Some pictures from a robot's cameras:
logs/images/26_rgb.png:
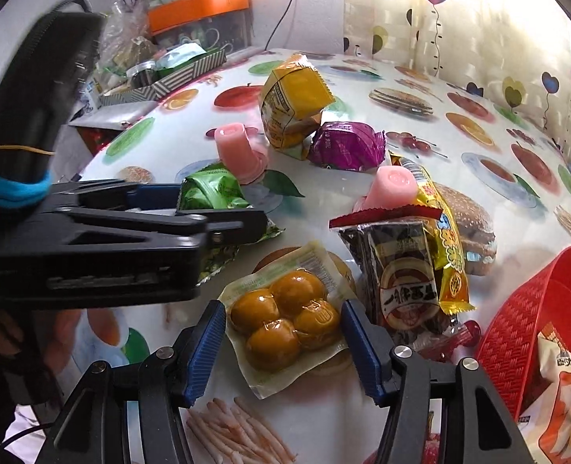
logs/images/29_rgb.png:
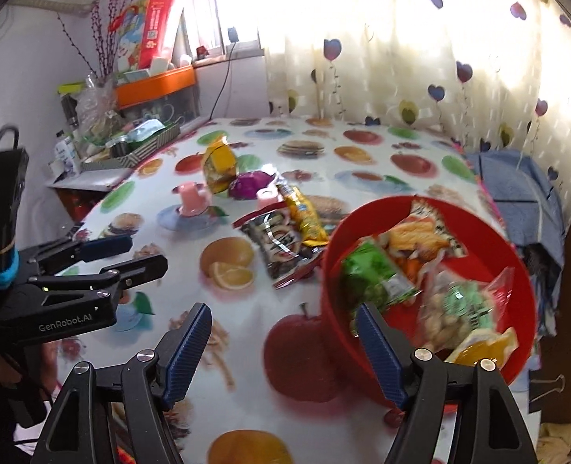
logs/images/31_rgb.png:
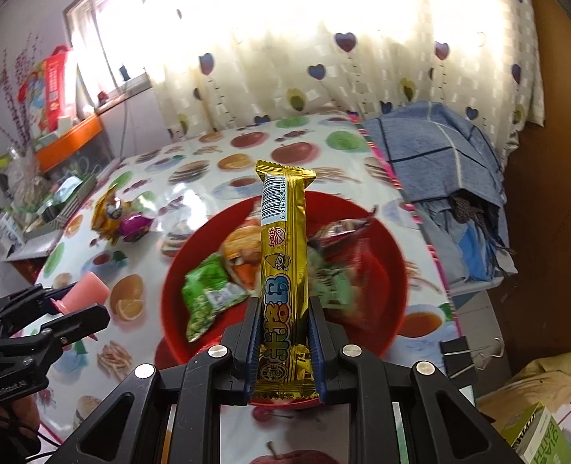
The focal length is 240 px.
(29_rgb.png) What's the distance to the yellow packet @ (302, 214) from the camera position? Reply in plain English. Looking through the camera, the yellow packet @ (302, 214) is about 11.0 inches away.
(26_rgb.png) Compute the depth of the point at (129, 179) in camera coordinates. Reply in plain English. The point at (129, 179) lies at roughly 8.8 inches from the camera.
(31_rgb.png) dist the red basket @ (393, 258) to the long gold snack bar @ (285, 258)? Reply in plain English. Going straight from the red basket @ (393, 258) to the long gold snack bar @ (285, 258) covers 5.2 inches.
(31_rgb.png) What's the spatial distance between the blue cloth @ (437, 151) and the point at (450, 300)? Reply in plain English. Measured point to point, the blue cloth @ (437, 151) and the point at (450, 300) are 16.0 inches apart.
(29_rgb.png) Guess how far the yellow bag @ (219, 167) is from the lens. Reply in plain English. The yellow bag @ (219, 167) has a depth from the camera of 12.5 inches.
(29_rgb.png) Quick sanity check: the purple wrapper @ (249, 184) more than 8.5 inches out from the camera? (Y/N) Y
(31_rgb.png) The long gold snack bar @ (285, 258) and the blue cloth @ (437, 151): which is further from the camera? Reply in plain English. Comparing the long gold snack bar @ (285, 258) with the blue cloth @ (437, 151), the object at greater depth is the blue cloth.
